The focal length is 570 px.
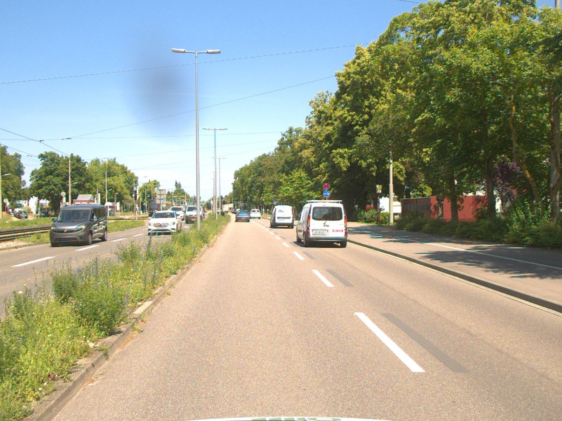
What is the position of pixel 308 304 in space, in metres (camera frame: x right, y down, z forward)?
(0.45, 1.46, 9.20)

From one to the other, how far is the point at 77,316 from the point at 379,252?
49.2 ft

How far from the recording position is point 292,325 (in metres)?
7.49

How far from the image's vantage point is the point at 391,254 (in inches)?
752

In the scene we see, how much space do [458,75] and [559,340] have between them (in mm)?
16736

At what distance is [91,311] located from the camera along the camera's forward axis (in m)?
6.28

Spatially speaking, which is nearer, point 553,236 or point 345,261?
point 345,261

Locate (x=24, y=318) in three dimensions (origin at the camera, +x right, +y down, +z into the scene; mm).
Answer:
(-3117, 1252, 6806)

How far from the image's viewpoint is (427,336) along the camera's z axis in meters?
7.02

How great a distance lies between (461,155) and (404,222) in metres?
10.5

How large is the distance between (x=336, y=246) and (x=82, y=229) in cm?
1174

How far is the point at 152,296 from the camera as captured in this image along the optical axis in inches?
354

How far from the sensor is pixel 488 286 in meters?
11.6

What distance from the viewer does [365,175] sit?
190 feet

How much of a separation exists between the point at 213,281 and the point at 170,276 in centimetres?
91

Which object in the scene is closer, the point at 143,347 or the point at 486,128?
the point at 143,347

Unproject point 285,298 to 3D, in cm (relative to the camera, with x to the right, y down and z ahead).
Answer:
(8, 144, 981)

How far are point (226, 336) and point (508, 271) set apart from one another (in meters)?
8.56

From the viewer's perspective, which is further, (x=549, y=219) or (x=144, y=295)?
(x=549, y=219)

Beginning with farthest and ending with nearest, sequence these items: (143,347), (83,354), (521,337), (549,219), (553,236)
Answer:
(549,219) > (553,236) > (521,337) > (143,347) > (83,354)

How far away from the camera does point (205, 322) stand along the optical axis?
771cm

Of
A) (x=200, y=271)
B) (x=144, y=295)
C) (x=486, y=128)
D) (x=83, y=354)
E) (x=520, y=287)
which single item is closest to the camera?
(x=83, y=354)

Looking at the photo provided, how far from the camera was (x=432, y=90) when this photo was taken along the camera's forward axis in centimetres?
2511
